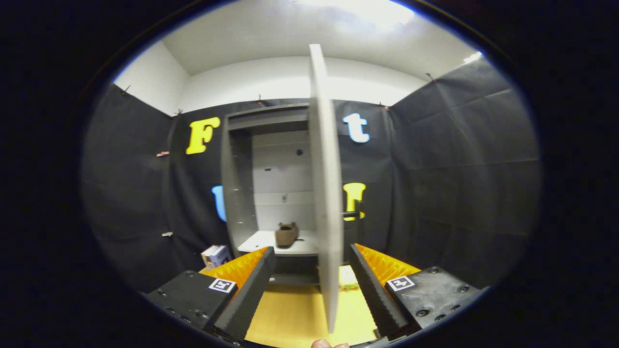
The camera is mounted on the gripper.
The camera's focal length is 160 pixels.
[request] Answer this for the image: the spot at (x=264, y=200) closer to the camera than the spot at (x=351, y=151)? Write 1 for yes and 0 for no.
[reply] 1
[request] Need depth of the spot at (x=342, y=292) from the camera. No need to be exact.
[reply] Estimated at 507 millimetres.
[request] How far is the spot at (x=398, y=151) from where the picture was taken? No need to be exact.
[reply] Approximately 1075 millimetres.
